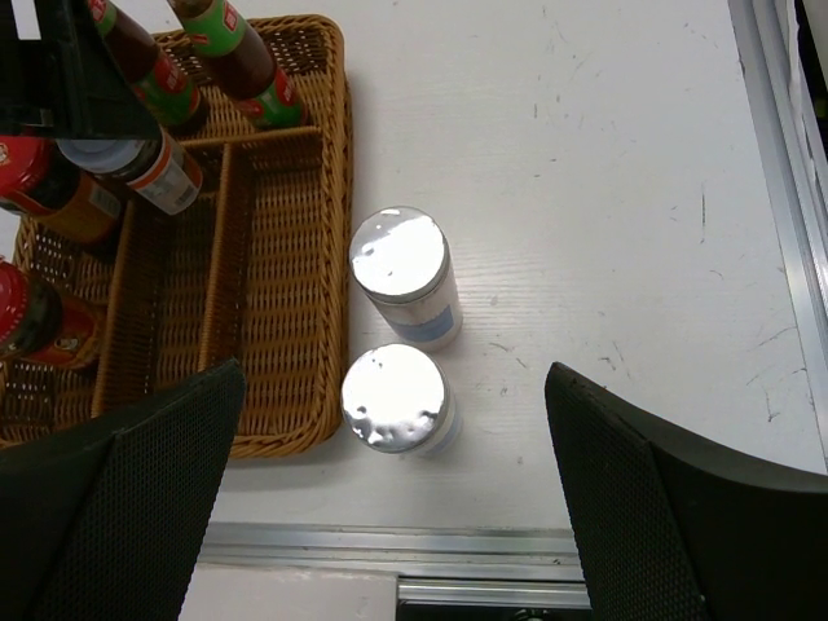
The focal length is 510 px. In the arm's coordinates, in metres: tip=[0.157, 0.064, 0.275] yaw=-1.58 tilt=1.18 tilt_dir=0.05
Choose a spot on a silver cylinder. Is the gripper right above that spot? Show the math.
Silver cylinder: at (397, 400)
Spot straight below the gripper: (436, 415)
Gap right in the image ≈ -0.020 m
Gap up in the image ≈ 0.008 m
Image right, in the arm's axes = (cos(yaw), sin(yaw)) = (cos(-1.58), sin(-1.58)) = (-0.009, -1.000)
Image up, in the arm's axes = (-sin(yaw), cos(yaw)) = (1.000, -0.009)
Move = gap right × image right + gap up × image up = -0.020 × (-0.009, -1.000) + 0.008 × (1.000, -0.009) = (0.008, 0.020) m
New position = tip + move = (0.157, 0.064) + (0.008, 0.020) = (0.165, 0.084) m
Distance to move = √(0.008² + 0.020²) = 0.022 m
Lined up (within 0.02 m)? 0.022 ≥ 0.02, so no
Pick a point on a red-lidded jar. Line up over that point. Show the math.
Red-lidded jar: at (53, 329)
Spot straight below the gripper: (436, 415)
Gap right in the image ≈ -0.281 m
Gap up in the image ≈ 0.067 m
Image right, in the arm's axes = (cos(yaw), sin(yaw)) = (cos(-1.58), sin(-1.58)) = (-0.009, -1.000)
Image up, in the arm's axes = (-sin(yaw), cos(yaw)) = (1.000, -0.009)
Move = gap right × image right + gap up × image up = -0.281 × (-0.009, -1.000) + 0.067 × (1.000, -0.009) = (0.070, 0.280) m
New position = tip + move = (0.157, 0.064) + (0.070, 0.280) = (0.227, 0.344) m
Distance to move = √(0.070² + 0.280²) = 0.289 m
Already lined up (within 0.02 m)? 0.289 ≥ 0.02, so no
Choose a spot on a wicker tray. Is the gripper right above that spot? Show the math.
Wicker tray: at (239, 277)
Spot straight below the gripper: (436, 415)
Gap right in the image ≈ -0.188 m
Gap up in the image ≈ 0.135 m
Image right, in the arm's axes = (cos(yaw), sin(yaw)) = (cos(-1.58), sin(-1.58)) = (-0.009, -1.000)
Image up, in the arm's axes = (-sin(yaw), cos(yaw)) = (1.000, -0.009)
Move = gap right × image right + gap up × image up = -0.188 × (-0.009, -1.000) + 0.135 × (1.000, -0.009) = (0.137, 0.187) m
New position = tip + move = (0.157, 0.064) + (0.137, 0.187) = (0.294, 0.251) m
Distance to move = √(0.137² + 0.187²) = 0.232 m
Lined up (within 0.02 m)? 0.232 ≥ 0.02, so no
